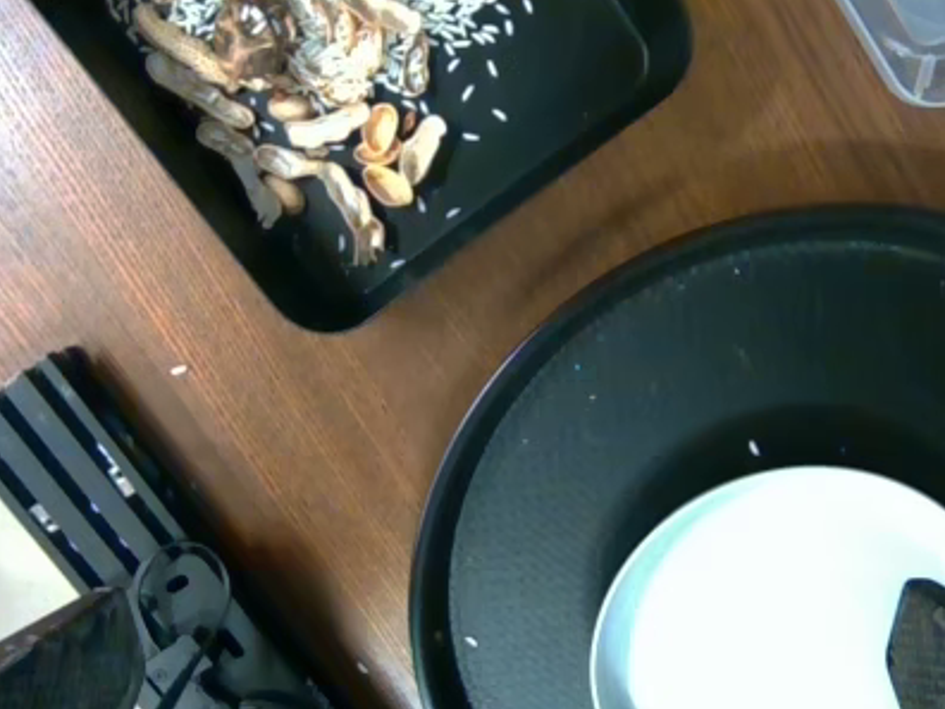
### How big is the gap between the gripper tips and the small black tray at column 593, row 63? Tell me briefly.
27.2 cm away.

